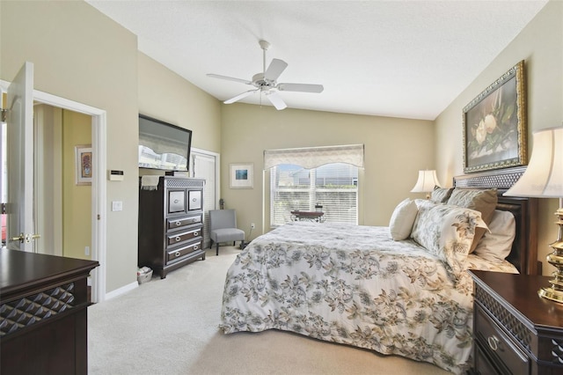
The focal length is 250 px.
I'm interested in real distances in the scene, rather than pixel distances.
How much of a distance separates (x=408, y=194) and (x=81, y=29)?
4994mm

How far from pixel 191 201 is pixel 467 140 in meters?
3.86

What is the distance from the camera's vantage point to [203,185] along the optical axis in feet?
14.4

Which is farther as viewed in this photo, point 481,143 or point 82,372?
point 481,143

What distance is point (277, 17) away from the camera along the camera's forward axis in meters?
2.24

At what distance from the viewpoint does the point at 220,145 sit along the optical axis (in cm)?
560

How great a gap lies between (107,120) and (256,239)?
2203 millimetres

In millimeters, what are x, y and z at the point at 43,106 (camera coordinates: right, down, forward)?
(-3226, -1091, 3373)

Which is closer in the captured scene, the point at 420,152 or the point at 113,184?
the point at 113,184

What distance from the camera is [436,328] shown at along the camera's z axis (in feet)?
5.70

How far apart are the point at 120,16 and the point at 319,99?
2.85 metres

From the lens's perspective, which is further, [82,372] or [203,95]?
[203,95]

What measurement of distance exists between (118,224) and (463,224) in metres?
3.45

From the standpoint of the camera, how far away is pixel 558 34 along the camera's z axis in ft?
4.99

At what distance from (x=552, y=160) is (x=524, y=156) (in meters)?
1.04

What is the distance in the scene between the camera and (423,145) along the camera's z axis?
430 cm

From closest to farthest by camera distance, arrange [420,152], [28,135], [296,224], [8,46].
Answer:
1. [28,135]
2. [8,46]
3. [296,224]
4. [420,152]

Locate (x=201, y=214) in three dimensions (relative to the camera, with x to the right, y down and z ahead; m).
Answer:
(-1.39, 0.46, 4.29)

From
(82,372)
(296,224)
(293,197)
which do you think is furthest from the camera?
(293,197)

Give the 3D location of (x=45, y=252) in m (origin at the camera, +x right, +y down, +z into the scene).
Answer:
(-3.25, 0.89, 3.42)

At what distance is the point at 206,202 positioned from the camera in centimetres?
525

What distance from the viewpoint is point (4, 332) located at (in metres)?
0.77

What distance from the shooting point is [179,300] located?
277cm
